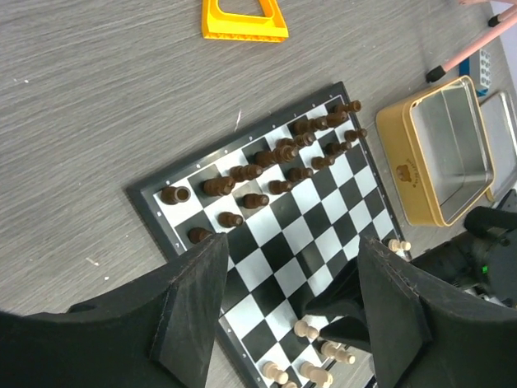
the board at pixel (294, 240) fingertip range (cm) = 23.9
